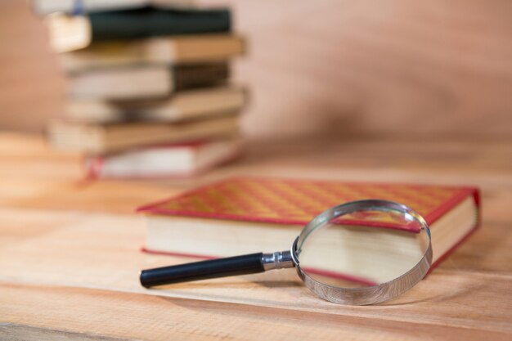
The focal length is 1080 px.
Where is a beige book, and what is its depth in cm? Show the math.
Location: (135, 133)
Edges: (50, 138), (236, 128)
Size in the image = √((236 - 50)² + (138 - 128)²) = 186 px
Real size ≈ 18.4 cm
Distance = focal length × real size / size in the image = 1080 × 18.4 / 186 = 106.8 cm
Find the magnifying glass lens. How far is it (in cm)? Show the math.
Location: (363, 247)
Edges: (299, 258), (427, 235)
Size in the image = √((427 - 299)² + (258 - 235)²) = 130 px
Real size ≈ 8.0 cm
Distance = focal length × real size / size in the image = 1080 × 8.0 / 130 = 66.5 cm
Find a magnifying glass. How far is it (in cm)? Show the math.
Location: (336, 256)
Edges: (140, 278), (429, 244)
Size in the image = √((429 - 140)² + (278 - 244)²) = 291 px
Real size ≈ 17.7 cm
Distance = focal length × real size / size in the image = 1080 × 17.7 / 291 = 65.7 cm
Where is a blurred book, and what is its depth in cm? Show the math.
Location: (293, 209)
Edges: (145, 219), (477, 214)
Size in the image = √((477 - 145)² + (219 - 214)²) = 332 px
Real size ≈ 22.1 cm
Distance = focal length × real size / size in the image = 1080 × 22.1 / 332 = 71.9 cm
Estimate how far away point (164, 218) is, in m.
0.72
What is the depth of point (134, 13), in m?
1.04
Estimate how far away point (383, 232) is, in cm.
65.2
